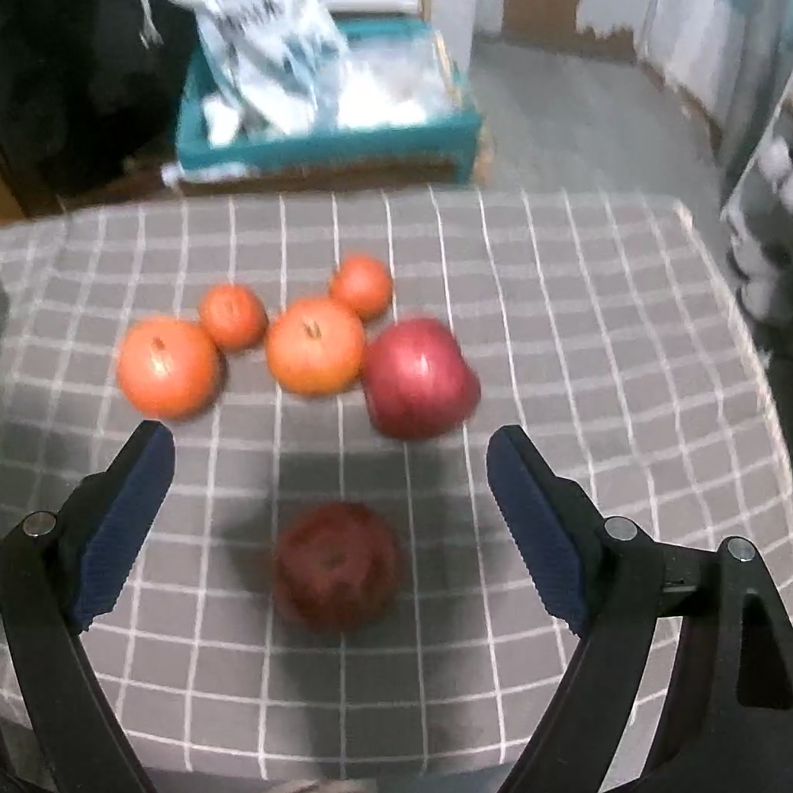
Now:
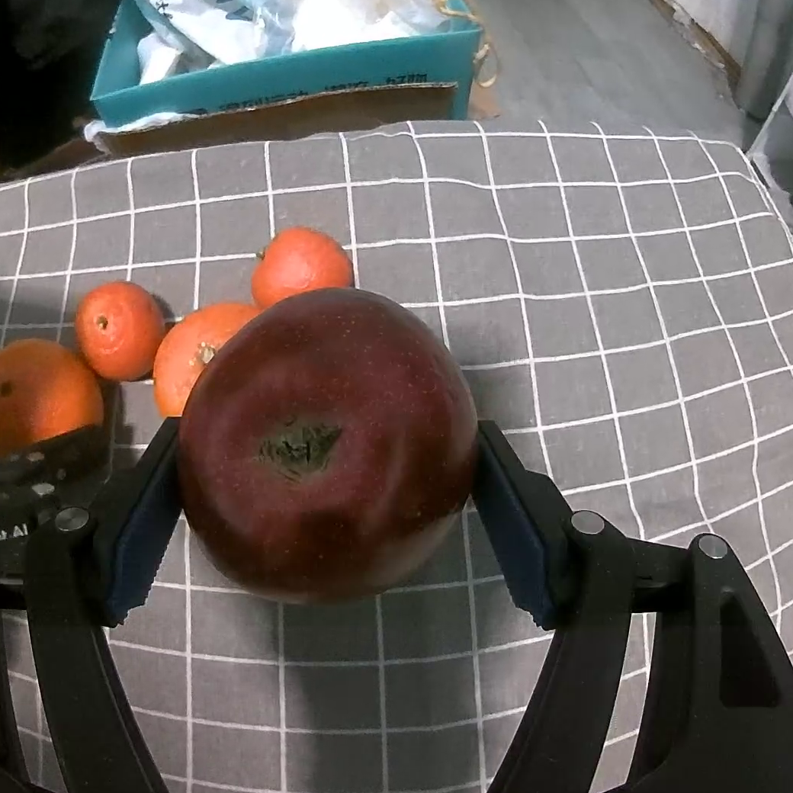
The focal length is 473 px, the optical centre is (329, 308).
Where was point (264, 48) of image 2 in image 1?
[316, 121]
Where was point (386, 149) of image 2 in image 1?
[413, 205]
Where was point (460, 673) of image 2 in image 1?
[468, 555]
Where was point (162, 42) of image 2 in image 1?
[226, 103]
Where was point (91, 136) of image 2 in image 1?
[168, 179]
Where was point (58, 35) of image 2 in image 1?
[129, 85]
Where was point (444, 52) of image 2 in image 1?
[454, 135]
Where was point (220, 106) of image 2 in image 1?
[282, 168]
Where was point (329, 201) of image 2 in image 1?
[376, 242]
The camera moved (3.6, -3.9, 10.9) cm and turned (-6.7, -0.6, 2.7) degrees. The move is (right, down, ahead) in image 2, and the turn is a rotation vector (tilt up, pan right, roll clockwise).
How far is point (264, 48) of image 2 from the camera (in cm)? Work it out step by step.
Match in image 1: (316, 121)
Lens distortion: too large to triangulate
Depth by eye: about 39.1 cm
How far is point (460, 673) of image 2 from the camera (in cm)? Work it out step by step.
Match in image 1: (468, 555)
Lens distortion: too large to triangulate
Depth by eye: about 14.4 cm
